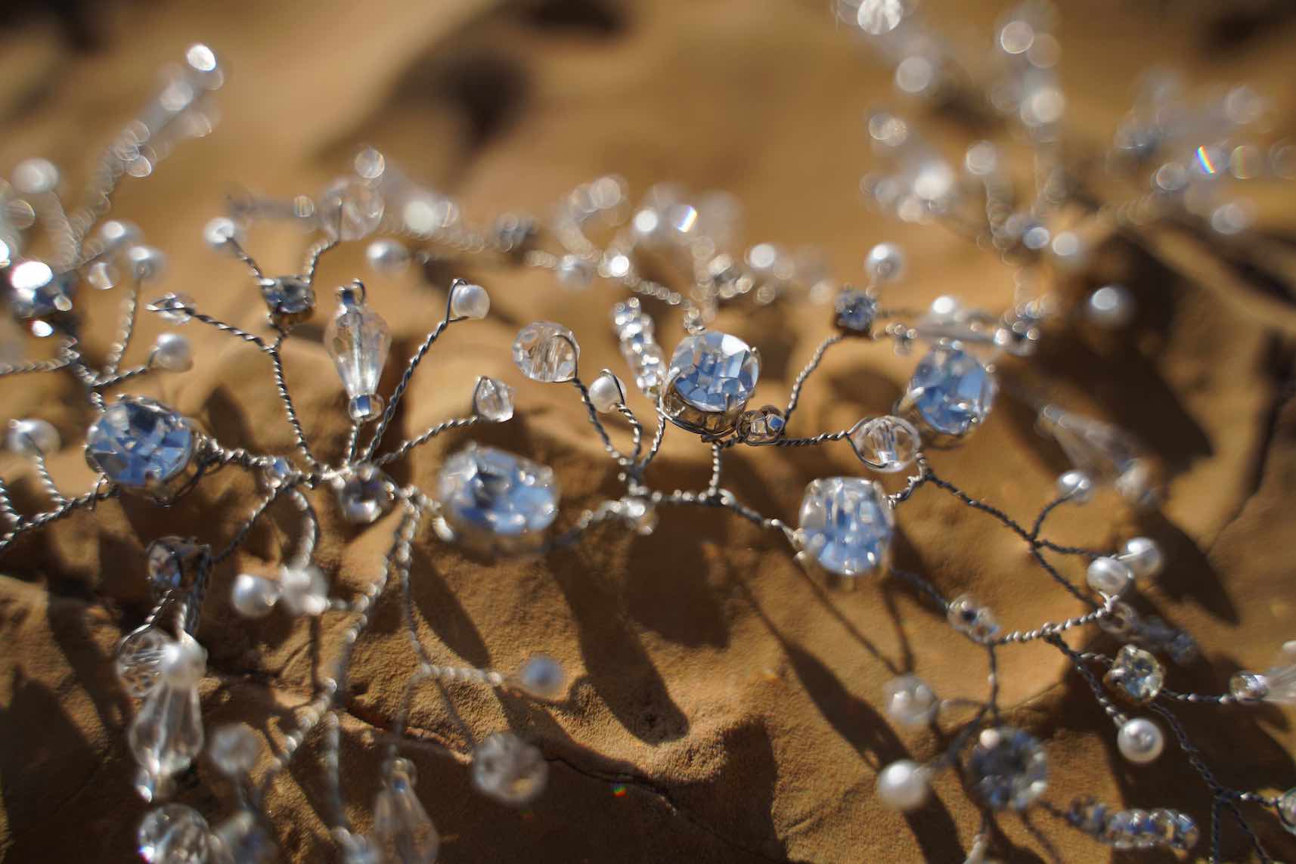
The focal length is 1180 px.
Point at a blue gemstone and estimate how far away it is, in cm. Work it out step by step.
Position in the image: (497, 493)
Edge pixels: (437, 481), (557, 504)
Apparent size = sqrt((557 - 437)^2 + (504 - 481)^2) = 122 px
True size: about 1.1 cm
Depth = focal length * true size / apparent size = 1180 * 1.1 / 122 = 10.6 cm
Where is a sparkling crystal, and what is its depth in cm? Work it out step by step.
Position in the image: (358, 343)
Edge pixels: (351, 285), (363, 395)
Apparent size = sqrt((363 - 351)^2 + (395 - 285)^2) = 111 px
True size: about 1.1 cm
Depth = focal length * true size / apparent size = 1180 * 1.1 / 111 = 11.7 cm
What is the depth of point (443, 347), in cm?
13.2
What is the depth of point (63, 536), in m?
0.12
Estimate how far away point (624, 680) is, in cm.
11.3
